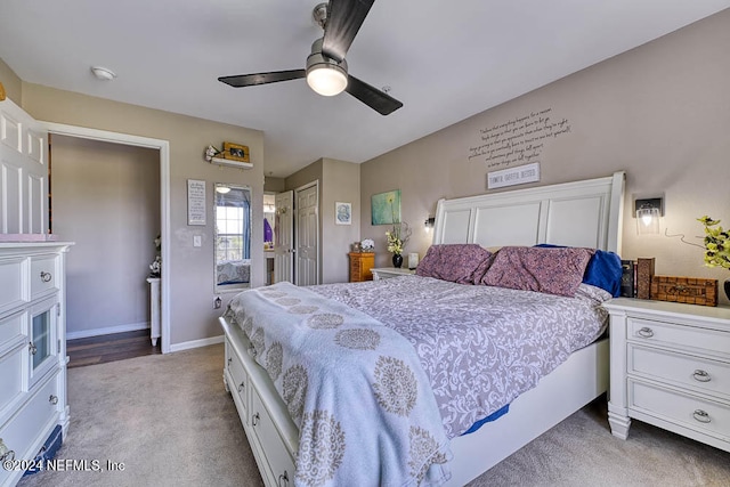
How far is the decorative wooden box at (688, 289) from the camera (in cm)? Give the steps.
Opposite edges: (650, 288), (718, 293)
Real span ~ 40.8 cm
Span in pixels = sqrt((718 - 650)**2 + (293 - 288)**2) = 68 px
Focal length ~ 300 px
Depth = focal length * real span / span in pixels = 300 * 40.8 / 68 = 180.0 cm
